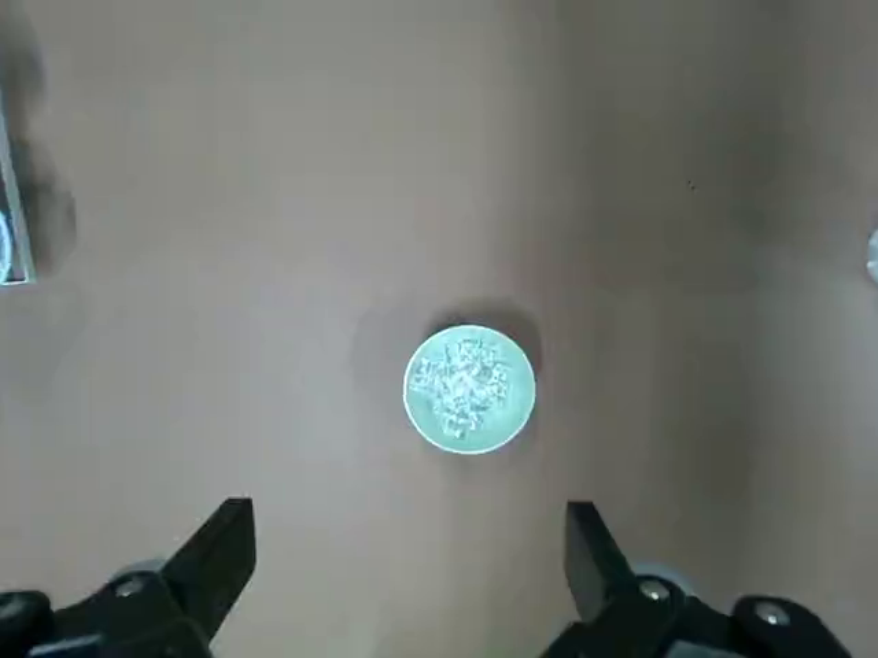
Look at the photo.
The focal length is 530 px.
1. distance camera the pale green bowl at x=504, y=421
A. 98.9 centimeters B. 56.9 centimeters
B
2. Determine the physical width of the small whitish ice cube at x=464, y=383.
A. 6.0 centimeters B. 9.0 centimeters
B
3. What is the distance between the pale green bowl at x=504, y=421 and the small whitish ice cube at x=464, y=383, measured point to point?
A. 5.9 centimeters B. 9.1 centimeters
A
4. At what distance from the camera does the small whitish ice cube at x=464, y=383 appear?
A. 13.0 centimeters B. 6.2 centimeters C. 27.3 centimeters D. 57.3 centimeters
D
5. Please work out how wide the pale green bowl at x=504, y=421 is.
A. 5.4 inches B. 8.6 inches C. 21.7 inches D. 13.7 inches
A
